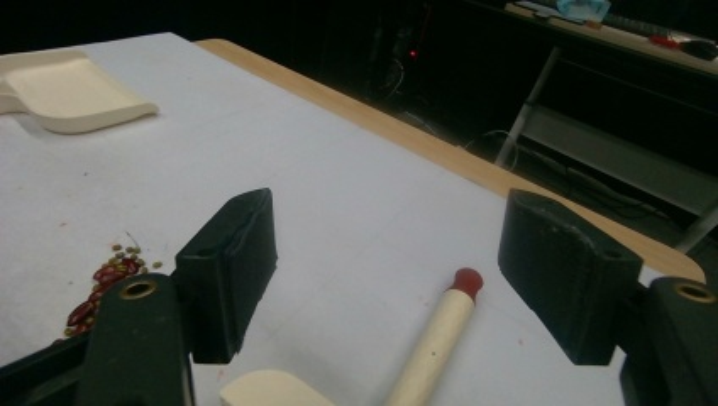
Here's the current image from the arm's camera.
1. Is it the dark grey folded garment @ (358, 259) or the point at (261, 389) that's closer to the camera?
I can't answer that: there isn't a dark grey folded garment in the photo.
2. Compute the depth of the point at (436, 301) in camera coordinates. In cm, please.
27.7 cm
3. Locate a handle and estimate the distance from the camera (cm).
(432, 344), 23.7 cm
